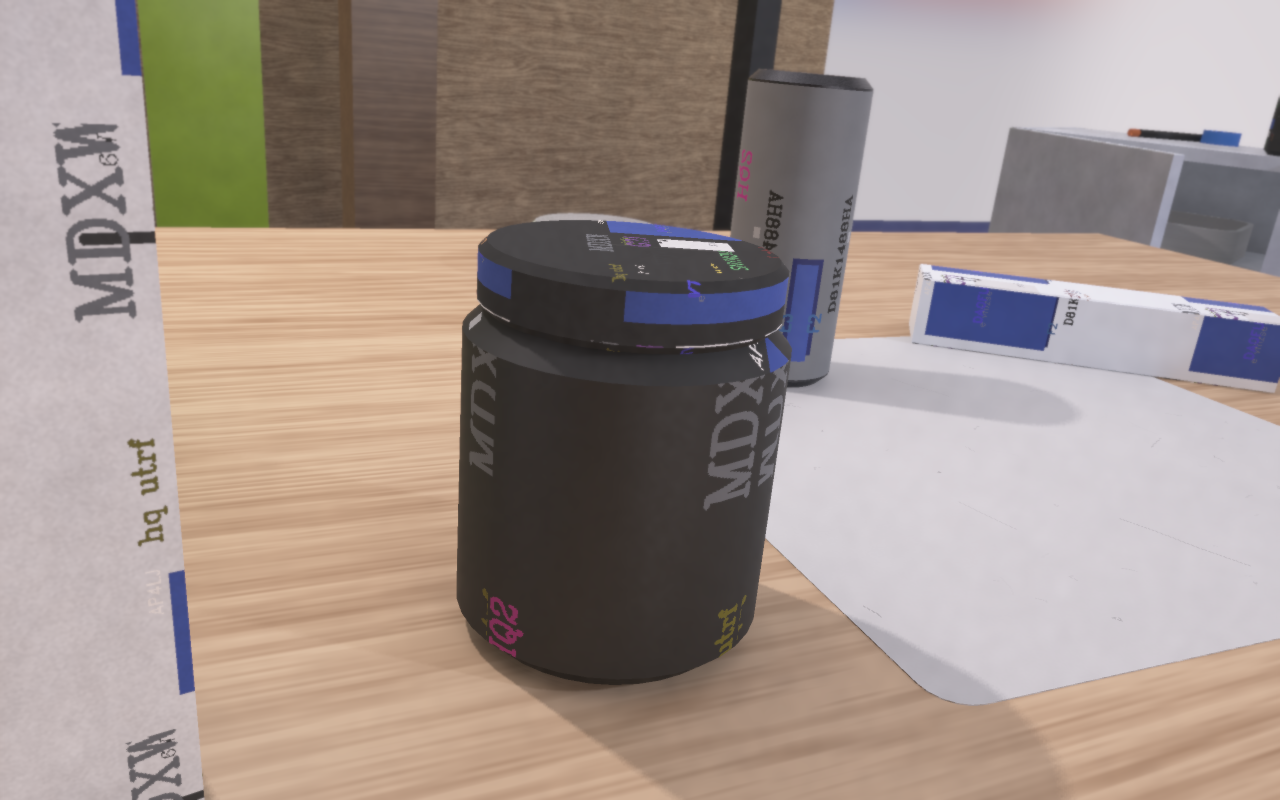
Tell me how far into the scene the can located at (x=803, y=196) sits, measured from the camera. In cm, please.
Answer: 40.0 cm
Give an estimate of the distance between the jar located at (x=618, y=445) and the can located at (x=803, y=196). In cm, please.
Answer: 23.8 cm
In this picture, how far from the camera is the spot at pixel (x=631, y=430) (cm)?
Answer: 19.2 cm
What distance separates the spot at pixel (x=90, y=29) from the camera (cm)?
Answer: 12.2 cm
